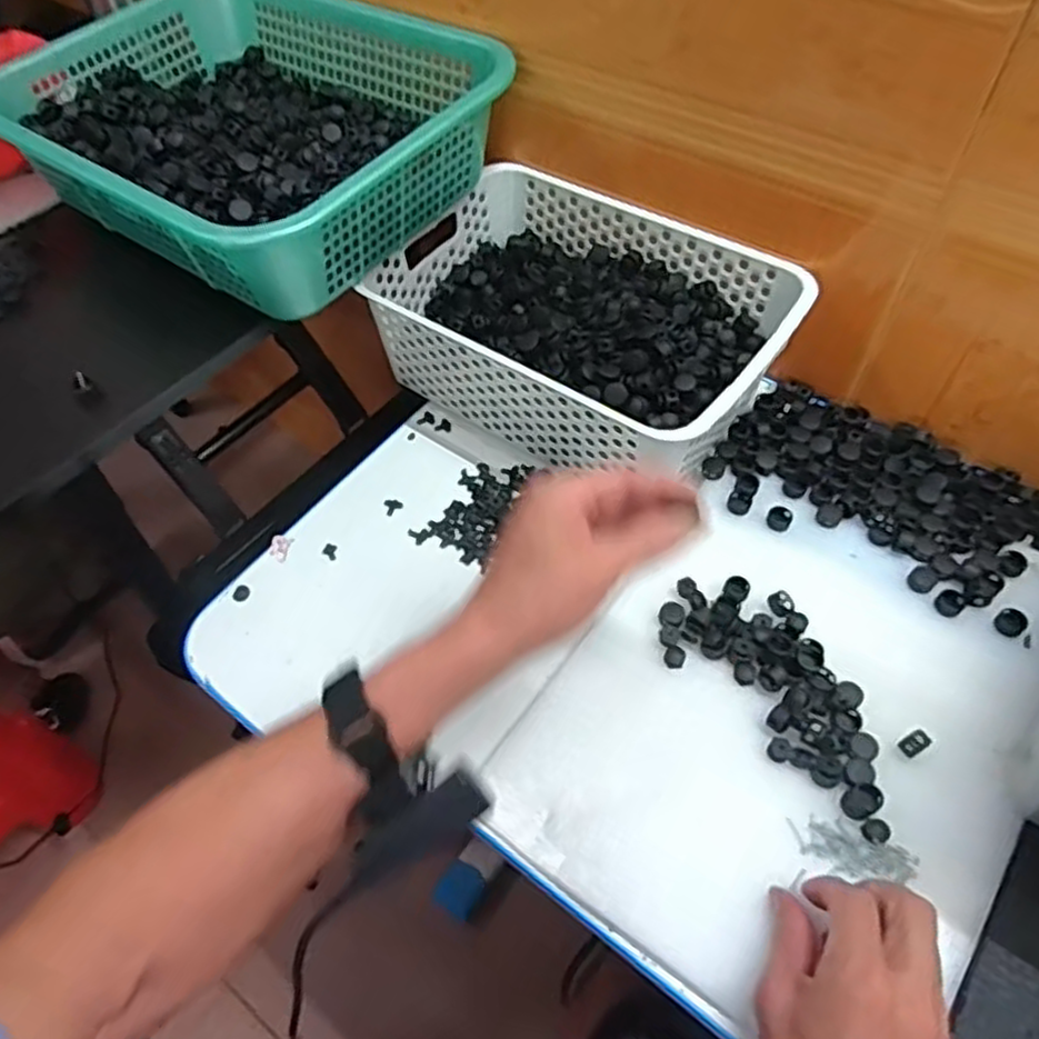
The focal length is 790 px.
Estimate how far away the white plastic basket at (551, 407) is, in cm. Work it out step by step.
Edges: (376, 268), (751, 404)
Physical span ≈ 32.4 cm
Span in the image = √((751 - 376)² + (404 - 268)²) = 399 px
Depth = focal length × physical span / span in the image = 790 × 32.4 / 399 = 64.2 cm
